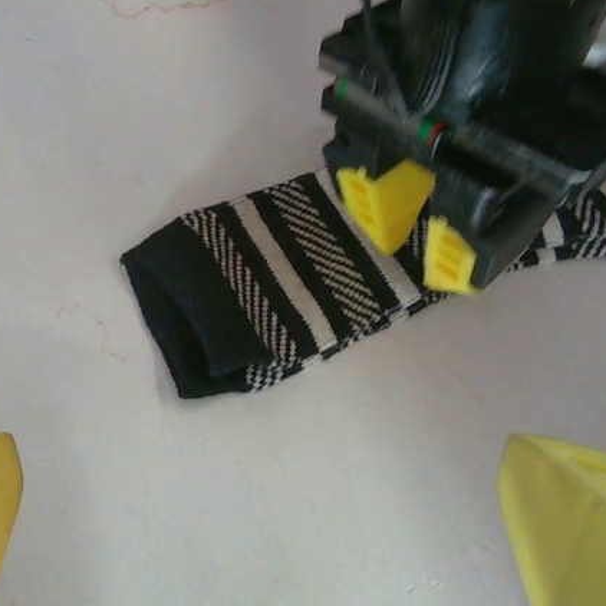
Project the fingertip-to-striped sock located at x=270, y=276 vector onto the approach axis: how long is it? 15.0 centimeters.
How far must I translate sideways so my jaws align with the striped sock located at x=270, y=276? Right 0.5 centimeters.
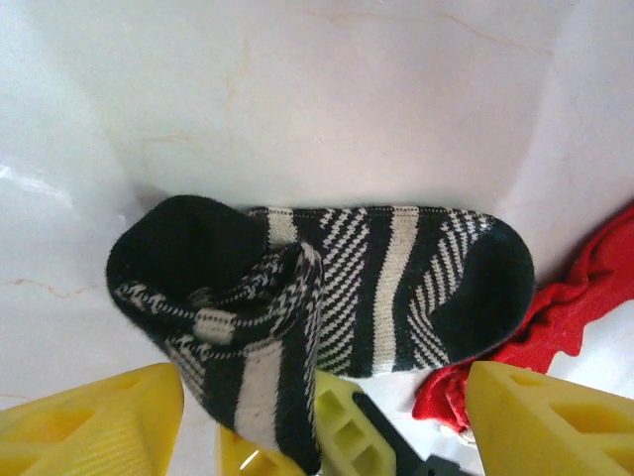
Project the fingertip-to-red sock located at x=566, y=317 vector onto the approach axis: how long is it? 10.7 centimeters.
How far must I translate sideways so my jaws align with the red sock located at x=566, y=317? Right 13.7 centimeters.
